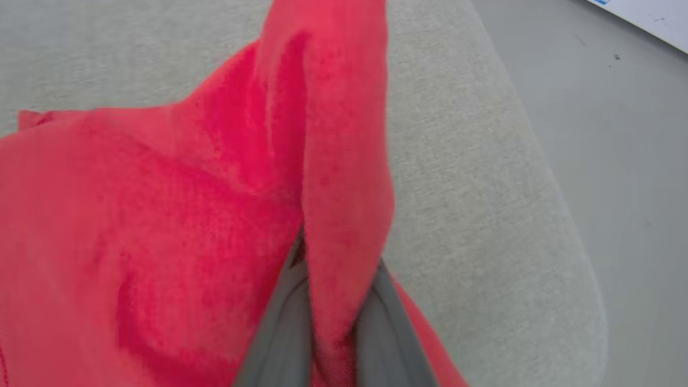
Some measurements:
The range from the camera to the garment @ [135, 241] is 15.7 cm.
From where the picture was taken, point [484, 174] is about 20.9 cm away.
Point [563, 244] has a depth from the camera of 20.8 cm.
